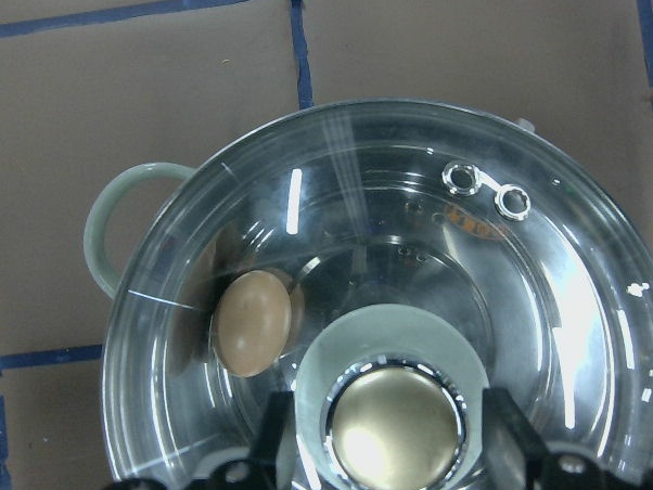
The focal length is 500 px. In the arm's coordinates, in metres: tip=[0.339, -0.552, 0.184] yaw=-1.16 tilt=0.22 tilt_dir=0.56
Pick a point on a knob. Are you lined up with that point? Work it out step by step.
Knob: pixel (396, 429)
Spot straight below the gripper: (386, 414)
Offset right in the image ≈ 0.003 m
Offset up in the image ≈ -0.003 m
Image right, in the arm's axes = (cos(yaw), sin(yaw)) = (cos(-1.16), sin(-1.16)) = (0.399, -0.917)
Image up, in the arm's axes = (-sin(yaw), cos(yaw)) = (0.917, 0.399)
Move = offset right * image right + offset up * image up = 0.003 * (0.399, -0.917) + (-0.003) * (0.917, 0.399) = (-0.002, -0.004) m
Goal = tip + move = (0.339, -0.552) + (-0.002, -0.004) = (0.337, -0.556) m
Length of the move = sqrt((-0.002)^2 + (-0.004)^2) = 0.004 m
Lined up (within 0.02 m)? 0.004 < 0.02, so yes
